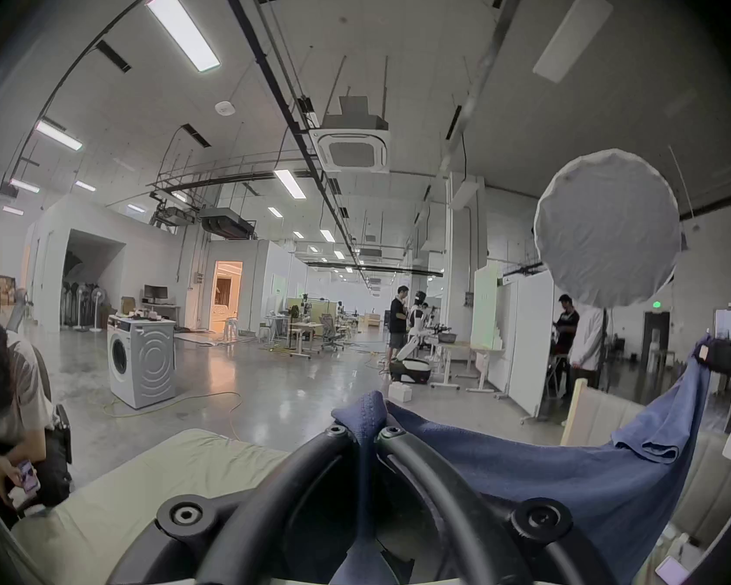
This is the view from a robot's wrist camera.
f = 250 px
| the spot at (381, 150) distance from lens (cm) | 298.9 |
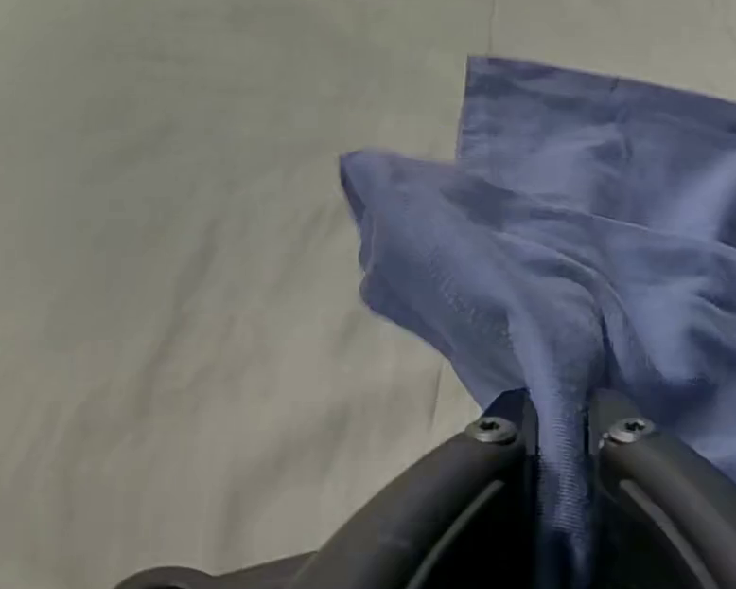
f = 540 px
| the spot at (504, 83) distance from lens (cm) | 30.4 |
